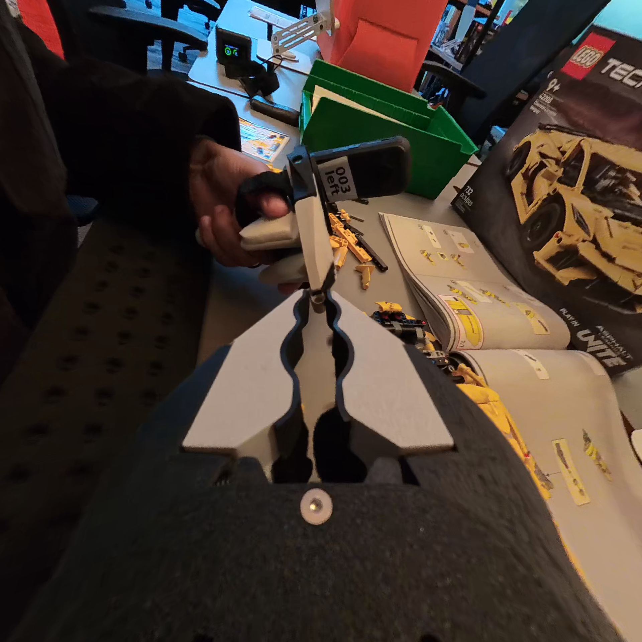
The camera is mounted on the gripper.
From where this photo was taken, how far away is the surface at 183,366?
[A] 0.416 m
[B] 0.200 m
[B] 0.200 m
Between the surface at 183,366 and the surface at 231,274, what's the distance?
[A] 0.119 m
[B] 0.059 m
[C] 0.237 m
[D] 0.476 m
[A] 0.119 m
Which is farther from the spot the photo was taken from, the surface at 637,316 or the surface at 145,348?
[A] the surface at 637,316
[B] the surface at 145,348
[A] the surface at 637,316
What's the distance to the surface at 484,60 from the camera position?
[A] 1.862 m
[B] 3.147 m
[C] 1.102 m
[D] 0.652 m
[C] 1.102 m
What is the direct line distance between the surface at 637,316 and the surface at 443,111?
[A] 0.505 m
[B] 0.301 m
[A] 0.505 m
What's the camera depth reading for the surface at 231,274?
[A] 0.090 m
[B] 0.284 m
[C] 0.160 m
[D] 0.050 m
[B] 0.284 m
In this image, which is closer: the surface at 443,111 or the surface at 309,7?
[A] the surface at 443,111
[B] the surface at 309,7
[A] the surface at 443,111
